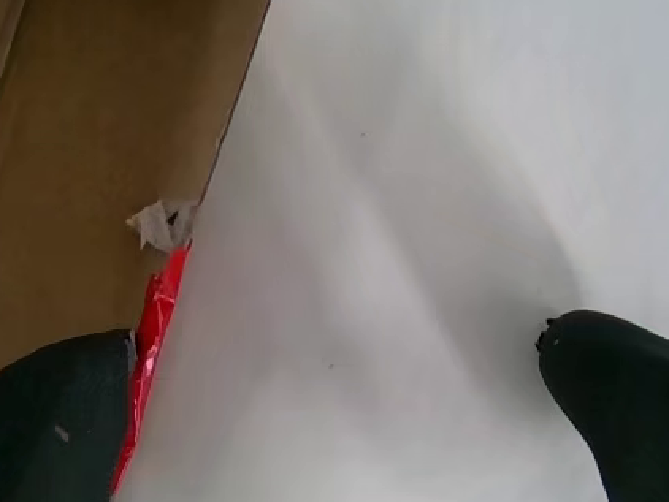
**Question:** Of the surface at [40, 385] and the surface at [522, 266], which is a longer way from the camera?
**Answer:** the surface at [522, 266]

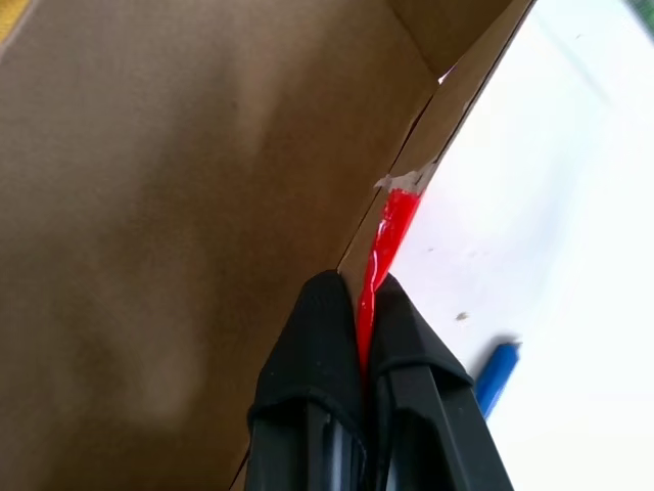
**Question:** Of the red tape at pixel [393, 230] and the surface at [159, 185], which is a longer way from the camera?
**Answer:** the surface at [159, 185]

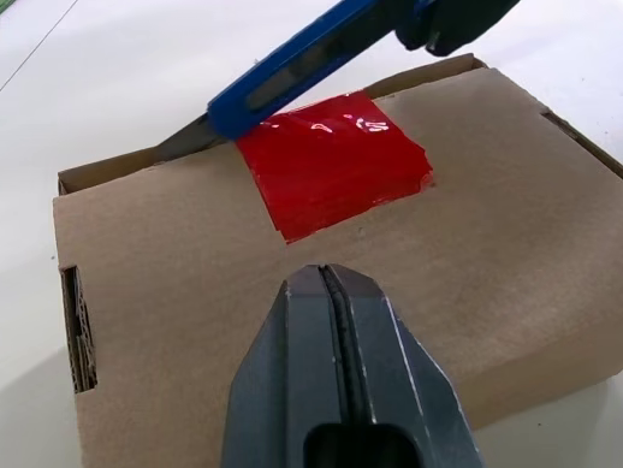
**Question:** Of the surface at [416, 377] and the surface at [152, 238], which is a longer way from the camera?
**Answer:** the surface at [152, 238]

